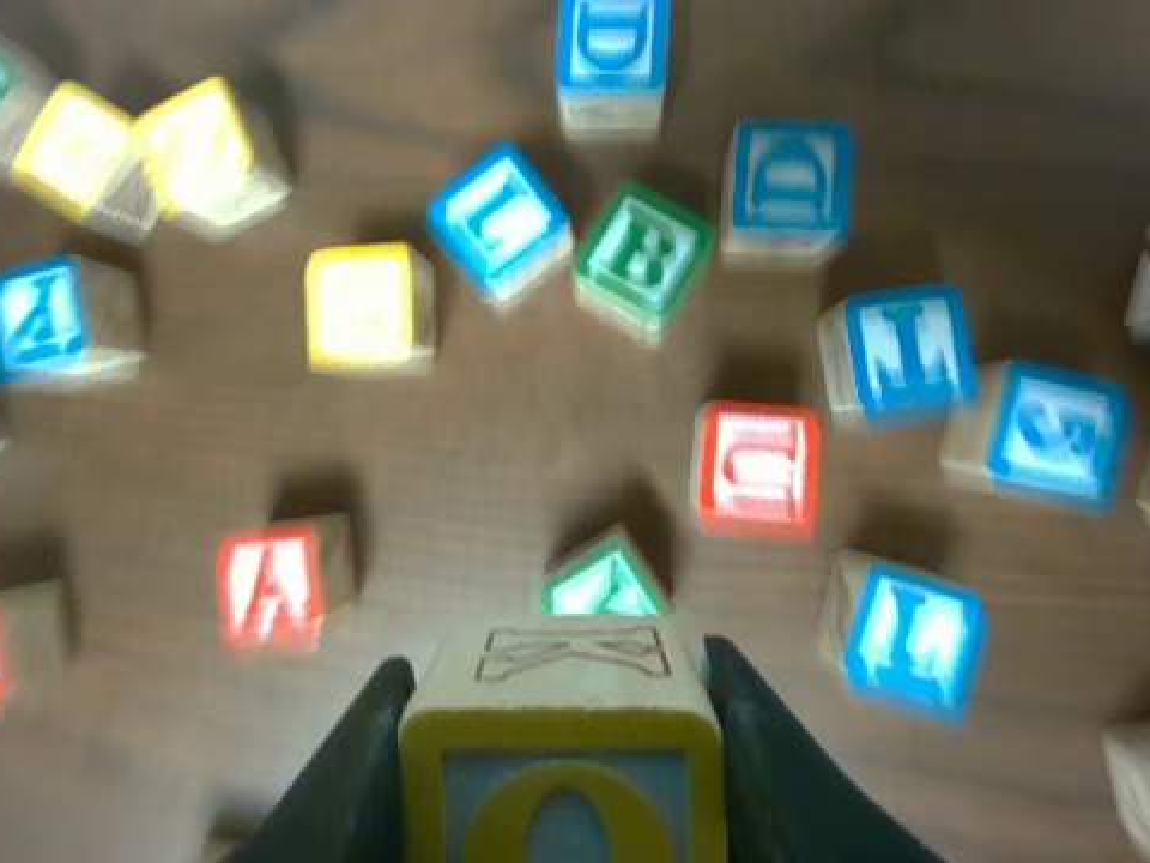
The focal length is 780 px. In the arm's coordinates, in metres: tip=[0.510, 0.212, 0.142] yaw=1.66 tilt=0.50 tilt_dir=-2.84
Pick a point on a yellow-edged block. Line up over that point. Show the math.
Yellow-edged block: pixel (559, 734)
Going straight down, the gripper lands at: (532, 713)
Error right in the picture ≈ 0.006 m
Error up in the picture ≈ 0.006 m (measured in the arm's xy plane; from this camera angle, the point appears below the landing spot)
Picture right, in the arm's axes = (cos(yaw), sin(yaw)) = (cos(1.66), sin(1.66)) = (-0.089, 0.996)
Picture up, in the arm's axes = (-sin(yaw), cos(yaw)) = (-0.996, -0.089)
Move = error right * picture right + error up * picture up = 0.006 * (-0.089, 0.996) + 0.006 * (-0.996, -0.089) = (-0.007, 0.005) m
New position = tip + move = (0.510, 0.212) + (-0.007, 0.005) = (0.503, 0.217) m
Length of the move = sqrt((-0.007)^2 + 0.005^2) = 0.009 m
Lined up before the move (within 0.02 m)? 0.009 < 0.02, so yes
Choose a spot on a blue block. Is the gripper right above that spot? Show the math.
Blue block: pixel (501, 231)
Going straight down, the gripper lands at: (532, 713)
Error right in the picture ≈ -0.023 m
Error up in the picture ≈ 0.096 m
Picture right, in the arm's axes = (cos(yaw), sin(yaw)) = (cos(1.66), sin(1.66)) = (-0.089, 0.996)
Picture up, in the arm's axes = (-sin(yaw), cos(yaw)) = (-0.996, -0.089)
Move = error right * picture right + error up * picture up = -0.023 * (-0.089, 0.996) + 0.096 * (-0.996, -0.089) = (-0.094, -0.031) m
New position = tip + move = (0.510, 0.212) + (-0.094, -0.031) = (0.416, 0.181) m
Length of the move = sqrt((-0.094)^2 + (-0.031)^2) = 0.099 m
Lined up (within 0.02 m)? 0.099 >= 0.02, so no
